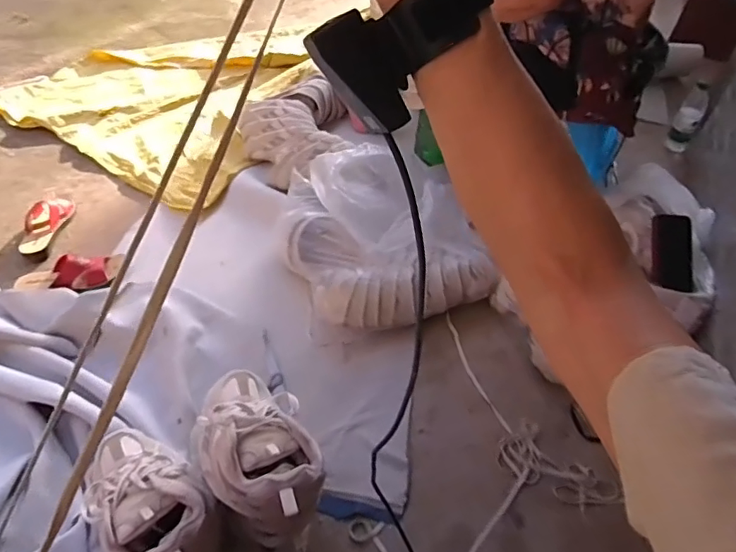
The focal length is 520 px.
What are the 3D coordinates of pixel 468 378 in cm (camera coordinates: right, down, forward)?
(20.7, 20.6, 109.1)

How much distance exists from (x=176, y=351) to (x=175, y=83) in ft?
4.295

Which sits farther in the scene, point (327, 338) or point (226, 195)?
point (226, 195)

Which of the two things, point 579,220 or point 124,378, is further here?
point 124,378

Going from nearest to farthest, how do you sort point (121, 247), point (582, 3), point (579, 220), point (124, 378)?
point (579, 220)
point (124, 378)
point (582, 3)
point (121, 247)

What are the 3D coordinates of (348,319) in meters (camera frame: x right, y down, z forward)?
(-0.039, 0.089, 1.112)

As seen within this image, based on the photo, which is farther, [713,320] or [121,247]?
[121,247]

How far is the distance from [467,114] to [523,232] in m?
0.072

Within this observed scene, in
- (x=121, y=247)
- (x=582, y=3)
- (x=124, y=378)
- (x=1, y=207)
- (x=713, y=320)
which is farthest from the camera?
(x=1, y=207)

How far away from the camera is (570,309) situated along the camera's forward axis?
277 millimetres

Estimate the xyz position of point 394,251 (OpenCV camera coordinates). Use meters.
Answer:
(0.058, -0.054, 1.124)

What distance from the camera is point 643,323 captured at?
26.7 cm

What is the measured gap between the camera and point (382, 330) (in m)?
1.110

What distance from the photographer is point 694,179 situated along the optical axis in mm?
1602

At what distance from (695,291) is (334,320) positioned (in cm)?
73.1

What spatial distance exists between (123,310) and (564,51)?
1107 millimetres

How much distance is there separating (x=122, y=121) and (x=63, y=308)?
2.812ft

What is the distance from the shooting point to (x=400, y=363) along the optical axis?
1066 millimetres

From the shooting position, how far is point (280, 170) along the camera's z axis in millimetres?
1415

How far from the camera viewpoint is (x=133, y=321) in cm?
109.0

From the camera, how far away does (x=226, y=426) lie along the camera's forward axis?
674mm

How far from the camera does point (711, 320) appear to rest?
0.980 metres

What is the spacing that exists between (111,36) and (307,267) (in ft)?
6.610
